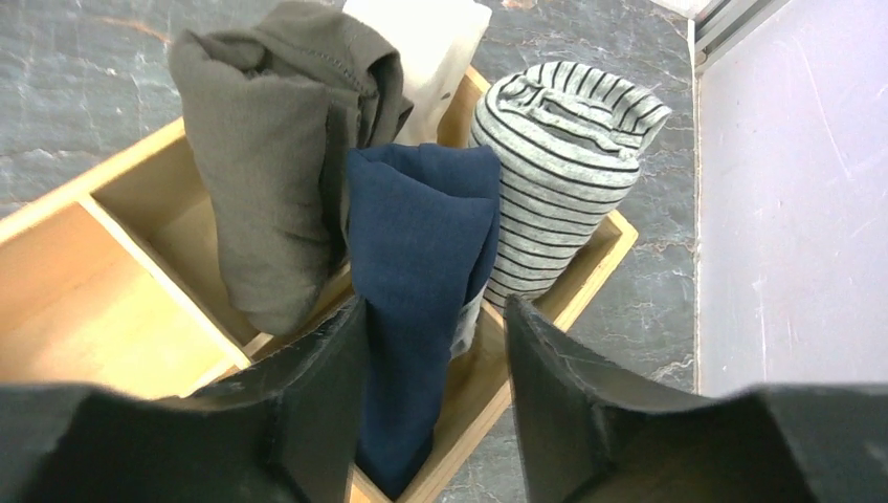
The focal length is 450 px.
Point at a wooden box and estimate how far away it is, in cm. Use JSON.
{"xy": [118, 316], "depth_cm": 18.6}
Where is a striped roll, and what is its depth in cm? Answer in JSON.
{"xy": [569, 121], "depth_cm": 16.9}
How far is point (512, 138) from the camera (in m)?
0.159
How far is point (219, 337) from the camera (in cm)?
14.8
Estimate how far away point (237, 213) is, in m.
0.142
